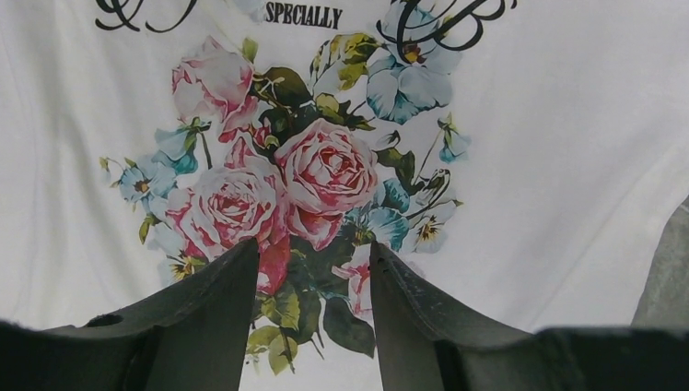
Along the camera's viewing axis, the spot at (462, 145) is 9.1 inches out.
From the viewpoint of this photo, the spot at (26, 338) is 1.5 inches away.
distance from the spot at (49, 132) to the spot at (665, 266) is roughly 15.2 inches
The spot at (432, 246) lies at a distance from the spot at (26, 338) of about 8.7 inches.
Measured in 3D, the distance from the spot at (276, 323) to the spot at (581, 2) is 10.0 inches.
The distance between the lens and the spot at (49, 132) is 9.3 inches.
